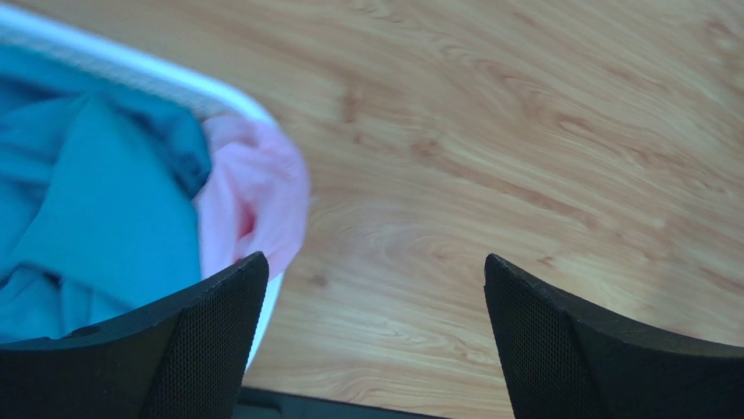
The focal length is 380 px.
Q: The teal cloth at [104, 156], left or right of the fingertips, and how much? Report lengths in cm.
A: Left: 18.0 cm.
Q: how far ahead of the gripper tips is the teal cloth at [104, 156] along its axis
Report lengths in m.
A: 0.104 m.
